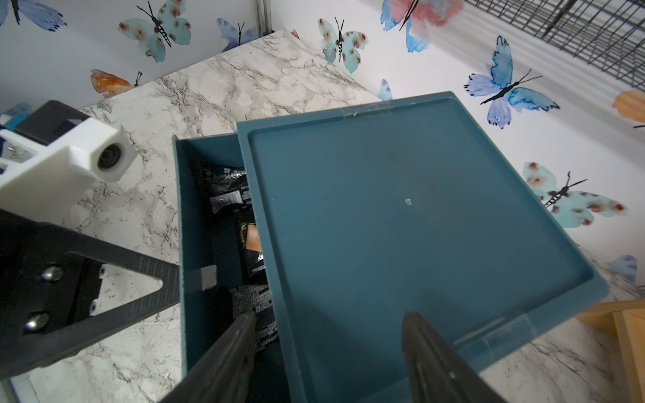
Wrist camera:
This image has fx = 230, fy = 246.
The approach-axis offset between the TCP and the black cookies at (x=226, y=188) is 11.9 centimetres.
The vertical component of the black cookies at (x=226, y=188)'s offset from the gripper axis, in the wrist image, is 0.7 centimetres up.
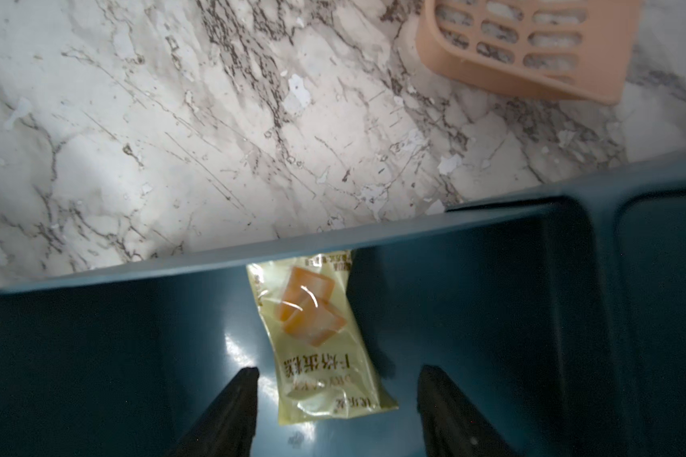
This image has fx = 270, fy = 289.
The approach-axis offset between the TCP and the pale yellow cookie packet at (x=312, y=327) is 1.6 centimetres.
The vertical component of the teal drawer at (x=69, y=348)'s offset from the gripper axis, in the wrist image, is 2.3 centimetres up.
